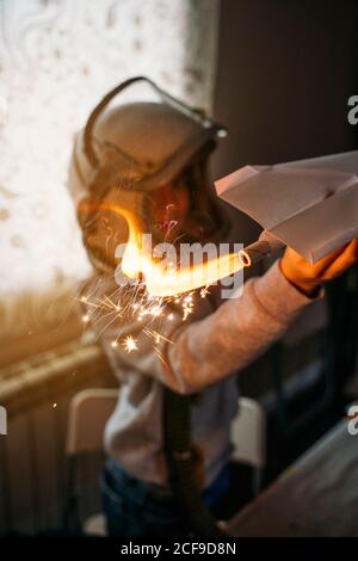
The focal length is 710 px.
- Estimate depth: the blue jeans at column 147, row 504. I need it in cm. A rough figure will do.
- I'd estimate 154 centimetres.
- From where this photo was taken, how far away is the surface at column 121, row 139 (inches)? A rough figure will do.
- 48 inches from the camera.
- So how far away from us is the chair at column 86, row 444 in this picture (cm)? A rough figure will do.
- Depth: 189 centimetres.
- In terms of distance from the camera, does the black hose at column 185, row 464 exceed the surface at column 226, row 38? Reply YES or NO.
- NO.
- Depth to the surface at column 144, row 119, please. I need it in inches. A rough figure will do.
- About 49 inches from the camera.
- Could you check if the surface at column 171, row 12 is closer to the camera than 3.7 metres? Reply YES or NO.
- YES.
